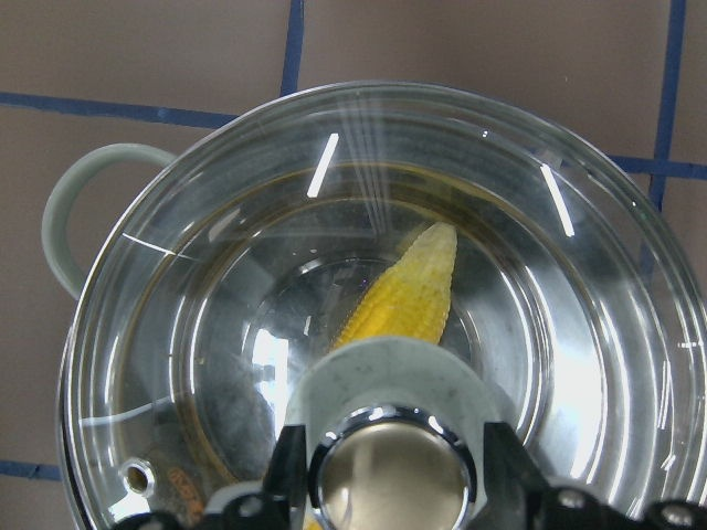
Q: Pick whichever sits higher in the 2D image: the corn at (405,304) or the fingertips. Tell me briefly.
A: In the 2D image, the corn at (405,304) appears higher than the fingertips.
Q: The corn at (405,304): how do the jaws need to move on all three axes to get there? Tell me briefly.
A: Estimate: 0.011 m right, 0.033 m up and 0.080 m forward.
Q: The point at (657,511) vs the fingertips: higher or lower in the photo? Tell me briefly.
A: In the photo, the point at (657,511) appears lower than the fingertips.
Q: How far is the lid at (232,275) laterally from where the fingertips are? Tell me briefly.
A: Around 0.074 m left.
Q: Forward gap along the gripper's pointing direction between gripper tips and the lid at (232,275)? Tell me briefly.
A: Roughly 0.101 m ahead of the tips.
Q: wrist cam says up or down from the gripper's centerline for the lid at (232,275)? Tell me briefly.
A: Up, in its own frame.
